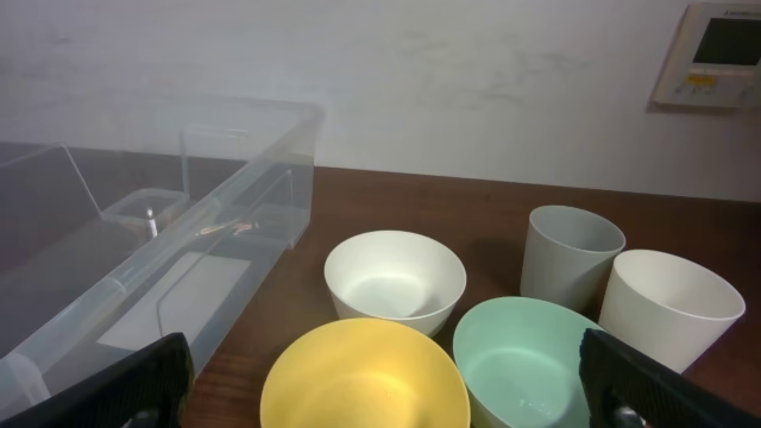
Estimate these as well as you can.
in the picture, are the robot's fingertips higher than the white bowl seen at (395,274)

No.

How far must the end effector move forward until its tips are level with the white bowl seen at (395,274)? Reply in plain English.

Counting only the direction the gripper points, the white bowl seen at (395,274) is ahead of the jaw tips by 24.9 cm.

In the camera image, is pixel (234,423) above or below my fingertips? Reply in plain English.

In the camera image, pixel (234,423) is below the fingertips.

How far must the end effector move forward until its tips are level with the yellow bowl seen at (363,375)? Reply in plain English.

Counting only the direction the gripper points, the yellow bowl seen at (363,375) is ahead of the jaw tips by 13.3 cm.

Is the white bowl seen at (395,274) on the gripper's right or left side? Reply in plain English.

Relative to the gripper, the white bowl seen at (395,274) is on the right.

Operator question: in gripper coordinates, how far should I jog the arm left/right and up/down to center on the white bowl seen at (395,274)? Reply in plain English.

In the gripper's frame, pointing the fingers straight at the white bowl seen at (395,274) calls for a shift of 1.6 cm to the right and 14.2 cm down.

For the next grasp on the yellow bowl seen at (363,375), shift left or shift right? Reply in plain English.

The lateral correction needed for the yellow bowl seen at (363,375) is to the left.

